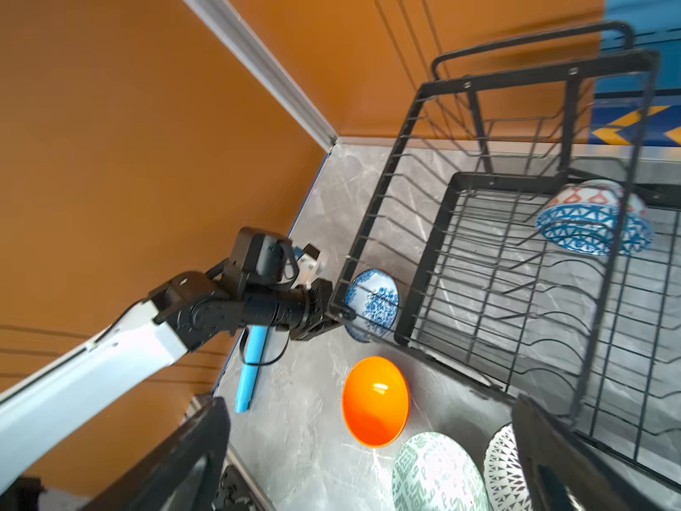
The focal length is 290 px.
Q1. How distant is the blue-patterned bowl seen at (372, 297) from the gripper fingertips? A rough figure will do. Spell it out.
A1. forty-three centimetres

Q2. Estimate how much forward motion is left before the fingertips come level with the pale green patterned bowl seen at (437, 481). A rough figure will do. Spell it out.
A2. fifteen centimetres

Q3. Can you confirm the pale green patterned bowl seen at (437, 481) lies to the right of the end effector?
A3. yes

